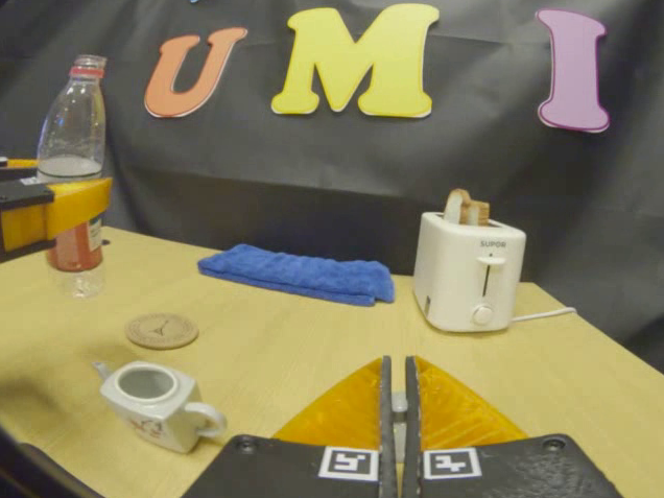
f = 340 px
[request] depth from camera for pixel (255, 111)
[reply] 28.8 inches.
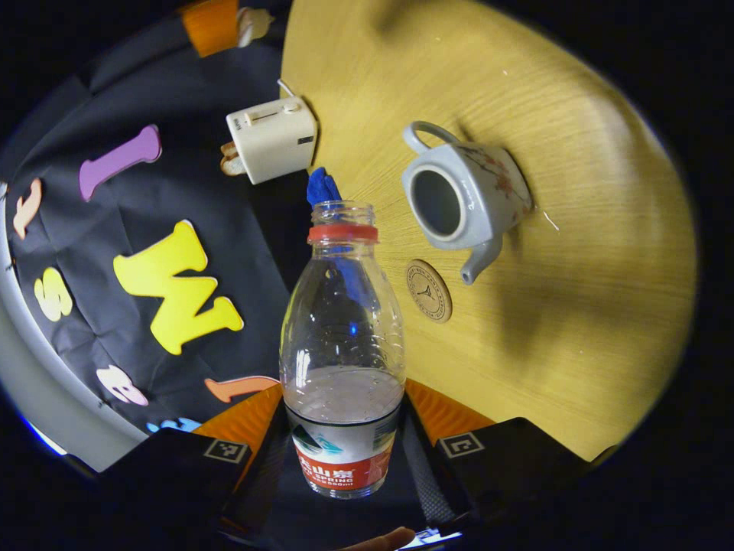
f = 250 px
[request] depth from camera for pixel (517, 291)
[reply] 6.3 inches.
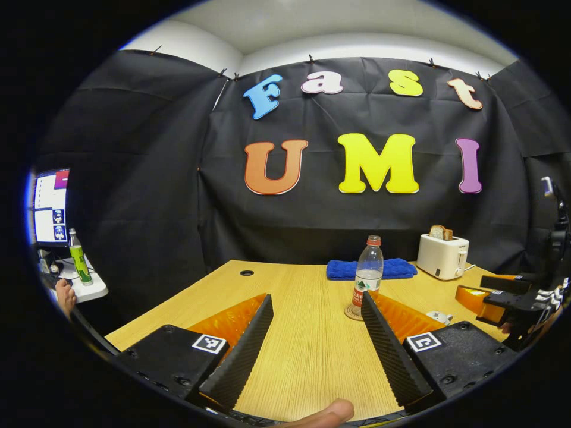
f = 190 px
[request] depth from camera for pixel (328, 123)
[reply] 27.9 inches.
